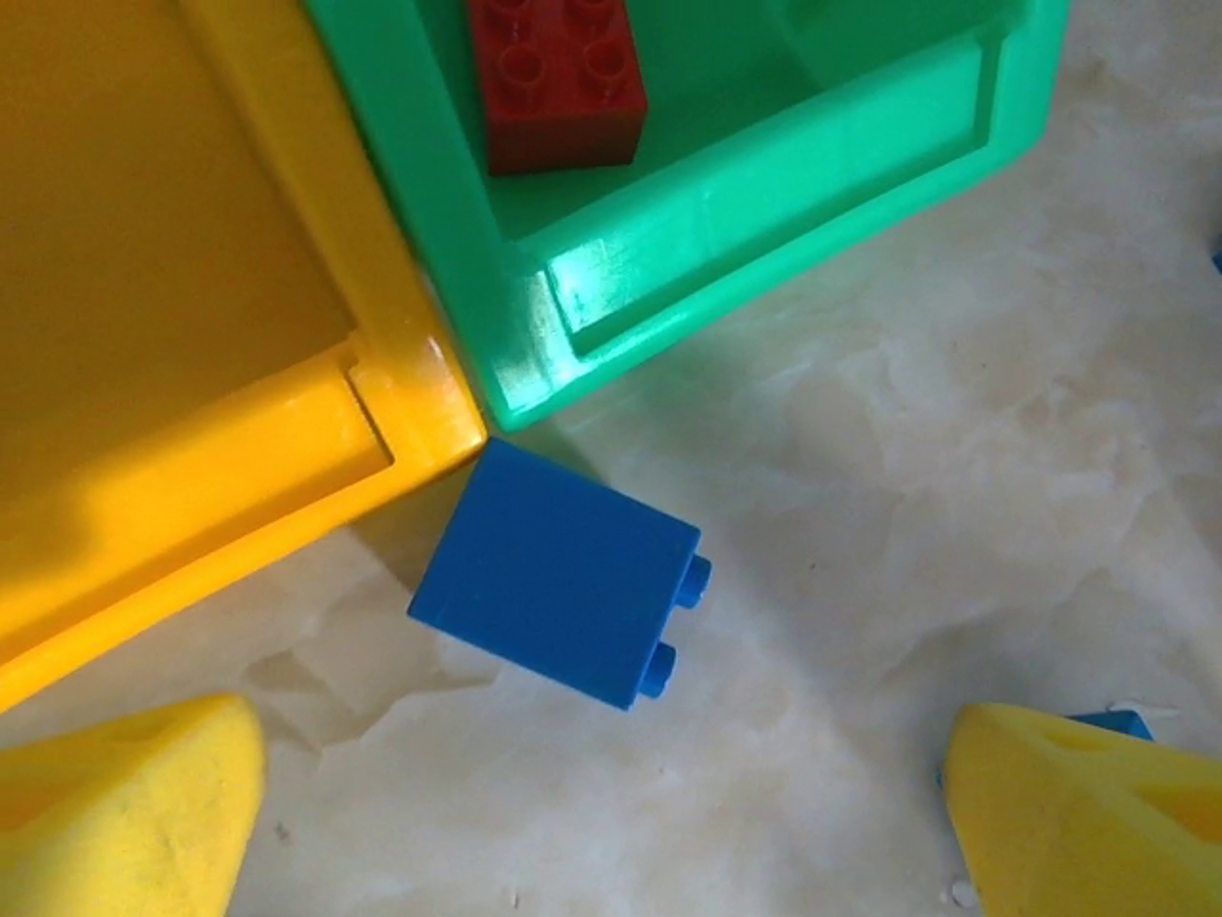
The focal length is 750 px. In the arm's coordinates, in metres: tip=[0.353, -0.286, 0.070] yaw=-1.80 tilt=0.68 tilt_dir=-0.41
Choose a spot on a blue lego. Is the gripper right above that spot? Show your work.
Blue lego: pixel (558, 574)
Going straight down, the gripper lands at: (563, 699)
Error right in the picture ≈ -0.004 m
Error up in the picture ≈ 0.023 m
Picture right, in the arm's axes = (cos(yaw), sin(yaw)) = (cos(-1.80), sin(-1.80)) = (-0.227, -0.974)
Picture up, in the arm's axes = (-sin(yaw), cos(yaw)) = (0.974, -0.227)
Move = error right × picture right + error up × picture up = -0.004 × (-0.227, -0.974) + 0.023 × (0.974, -0.227) = (0.023, -0.001) m
Target = tip + move = (0.353, -0.286) + (0.023, -0.001) = (0.376, -0.287) m
Length of the move = √(0.023² + (-0.001)²) = 0.023 m
Lined up (within 0.02 m)? 0.023 ≥ 0.02, so no
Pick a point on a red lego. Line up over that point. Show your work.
Red lego: pixel (562, 86)
Going straight down, the gripper lands at: (563, 699)
Error right in the picture ≈ -0.004 m
Error up in the picture ≈ 0.116 m
Picture right, in the arm's axes = (cos(yaw), sin(yaw)) = (cos(-1.80), sin(-1.80)) = (-0.227, -0.974)
Picture up, in the arm's axes = (-sin(yaw), cos(yaw)) = (0.974, -0.227)
Move = error right × picture right + error up × picture up = -0.004 × (-0.227, -0.974) + 0.116 × (0.974, -0.227) = (0.114, -0.022) m
Target = tip + move = (0.353, -0.286) + (0.114, -0.022) = (0.467, -0.308) m
Length of the move = √(0.114² + (-0.022)²) = 0.116 m
Lined up to begin with (within 0.02 m)? 0.116 ≥ 0.02, so no
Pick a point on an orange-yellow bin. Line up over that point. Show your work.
Orange-yellow bin: pixel (231, 377)
Going straight down, the gripper lands at: (563, 699)
Error right in the picture ≈ -0.052 m
Error up in the picture ≈ 0.048 m
Picture right, in the arm's axes = (cos(yaw), sin(yaw)) = (cos(-1.80), sin(-1.80)) = (-0.227, -0.974)
Picture up, in the arm's axes = (-sin(yaw), cos(yaw)) = (0.974, -0.227)
Move = error right × picture right + error up × picture up = -0.052 × (-0.227, -0.974) + 0.048 × (0.974, -0.227) = (0.059, 0.040) m
Target = tip + move = (0.353, -0.286) + (0.059, 0.040) = (0.412, -0.246) m
Length of the move = √(0.059² + 0.040²) = 0.071 m
Lined up to begin with (within 0.02 m)? 0.071 ≥ 0.02, so no
